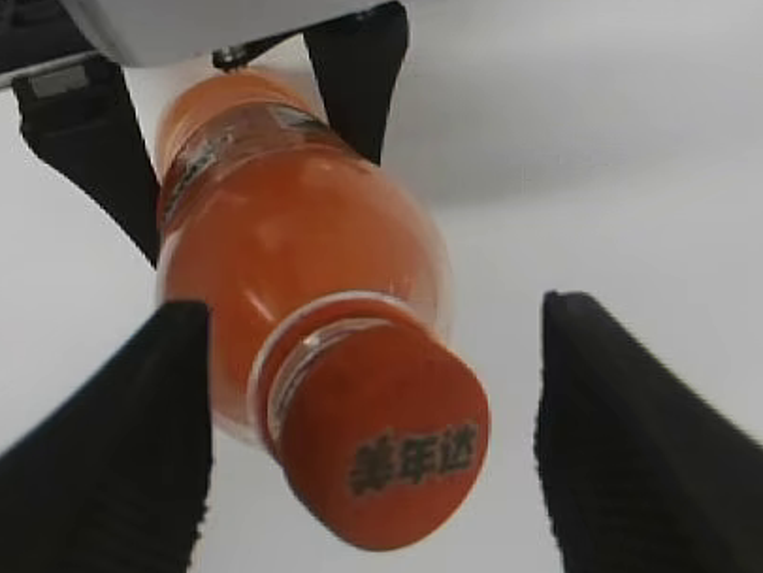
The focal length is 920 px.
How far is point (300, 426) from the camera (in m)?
0.116
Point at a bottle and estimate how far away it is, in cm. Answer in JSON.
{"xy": [313, 259], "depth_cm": 15.1}
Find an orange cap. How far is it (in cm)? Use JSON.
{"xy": [383, 430], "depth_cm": 11.5}
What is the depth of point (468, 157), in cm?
37.9
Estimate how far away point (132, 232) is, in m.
0.240
